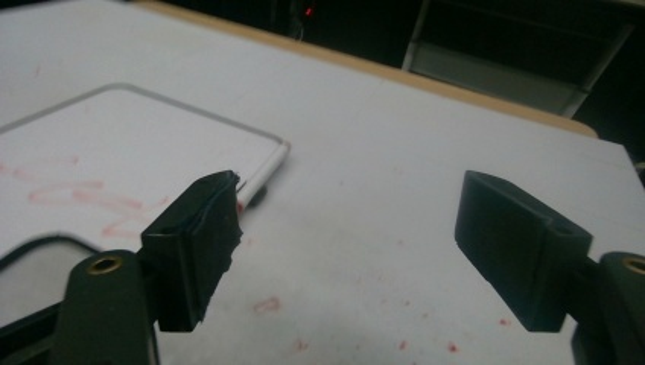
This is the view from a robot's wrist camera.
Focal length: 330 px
the board @ column 98, row 160–pixel column 274, row 93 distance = 17.3 centimetres.
d_depth(pixel column 353, row 105, the marker @ column 262, row 177) = 10.3 centimetres.
camera-to-board @ column 98, row 160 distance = 23.0 centimetres.
proximity winner pixel column 248, row 304 vs pixel column 612, row 85 = Pixel column 248, row 304.
proximity winner pixel column 85, row 254 vs pixel column 379, row 40 = Pixel column 85, row 254.
the marker @ column 262, row 177 → pixel column 379, row 40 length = 164.0 centimetres.
